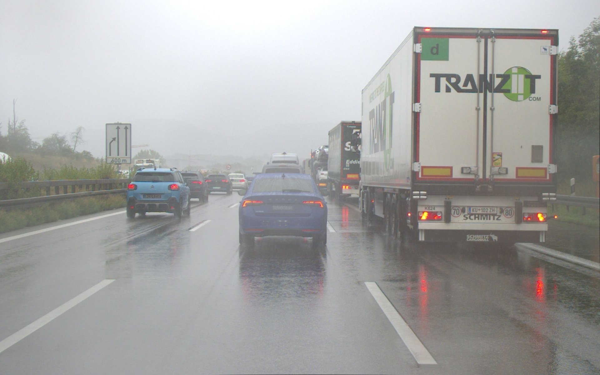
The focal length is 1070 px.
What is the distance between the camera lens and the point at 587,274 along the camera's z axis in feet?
61.4

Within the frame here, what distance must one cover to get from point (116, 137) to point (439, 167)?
35860mm

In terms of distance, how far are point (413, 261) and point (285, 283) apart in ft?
8.96

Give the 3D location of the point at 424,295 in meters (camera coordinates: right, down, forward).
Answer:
(2.23, 1.95, 18.81)

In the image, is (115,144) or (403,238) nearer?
(403,238)

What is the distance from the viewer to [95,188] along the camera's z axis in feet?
142

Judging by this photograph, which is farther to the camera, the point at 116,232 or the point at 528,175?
the point at 116,232

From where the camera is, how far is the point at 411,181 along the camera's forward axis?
19.0 metres

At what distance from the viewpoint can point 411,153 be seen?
19.0 meters

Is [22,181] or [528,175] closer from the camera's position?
[528,175]

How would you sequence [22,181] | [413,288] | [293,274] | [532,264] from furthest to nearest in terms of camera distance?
1. [532,264]
2. [22,181]
3. [293,274]
4. [413,288]

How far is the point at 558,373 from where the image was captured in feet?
61.8

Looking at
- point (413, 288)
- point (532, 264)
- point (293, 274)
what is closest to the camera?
point (413, 288)

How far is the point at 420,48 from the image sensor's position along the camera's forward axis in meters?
18.8

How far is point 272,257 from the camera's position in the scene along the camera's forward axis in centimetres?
2035

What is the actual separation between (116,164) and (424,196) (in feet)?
118

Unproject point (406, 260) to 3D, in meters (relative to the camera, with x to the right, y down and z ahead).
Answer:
(1.91, 1.35, 18.84)

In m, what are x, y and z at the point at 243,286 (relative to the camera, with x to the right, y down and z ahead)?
(-1.03, 1.93, 20.29)

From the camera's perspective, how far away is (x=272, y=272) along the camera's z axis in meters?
20.3

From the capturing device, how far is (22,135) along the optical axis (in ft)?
171

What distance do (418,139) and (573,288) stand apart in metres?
3.73

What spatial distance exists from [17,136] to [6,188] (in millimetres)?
25046

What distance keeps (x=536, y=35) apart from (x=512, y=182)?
2596 mm
